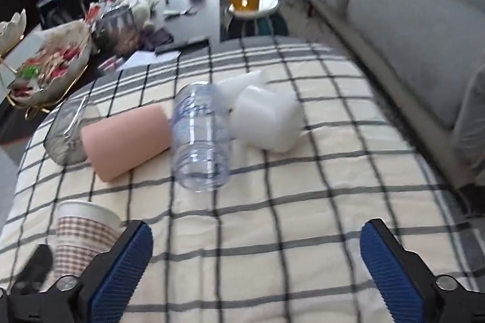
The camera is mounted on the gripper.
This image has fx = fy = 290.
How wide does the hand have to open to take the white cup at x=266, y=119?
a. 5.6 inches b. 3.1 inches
b
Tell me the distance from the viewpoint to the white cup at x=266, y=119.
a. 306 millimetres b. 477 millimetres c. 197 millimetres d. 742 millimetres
a
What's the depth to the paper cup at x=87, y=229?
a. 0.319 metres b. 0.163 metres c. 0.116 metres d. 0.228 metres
d
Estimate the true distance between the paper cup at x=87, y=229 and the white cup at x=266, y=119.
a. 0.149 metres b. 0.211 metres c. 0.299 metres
b
